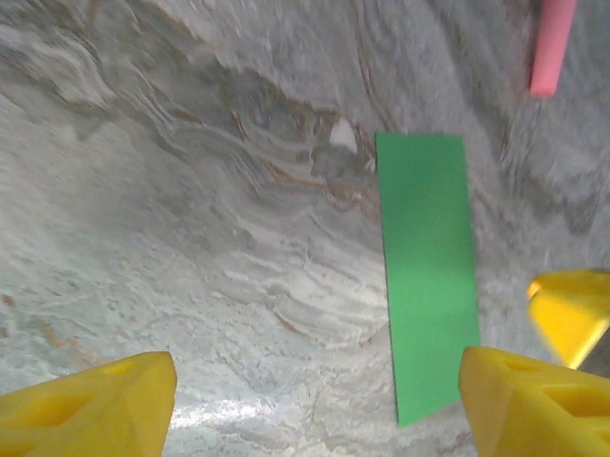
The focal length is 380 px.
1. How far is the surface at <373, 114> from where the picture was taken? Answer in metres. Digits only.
0.235
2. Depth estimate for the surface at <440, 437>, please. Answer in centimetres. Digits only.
28.4
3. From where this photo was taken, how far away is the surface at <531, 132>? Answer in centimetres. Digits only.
37.1
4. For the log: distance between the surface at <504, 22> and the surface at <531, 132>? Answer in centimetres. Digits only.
10.8
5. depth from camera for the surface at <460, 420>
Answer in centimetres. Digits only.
30.1
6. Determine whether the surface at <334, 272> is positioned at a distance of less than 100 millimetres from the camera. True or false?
False.
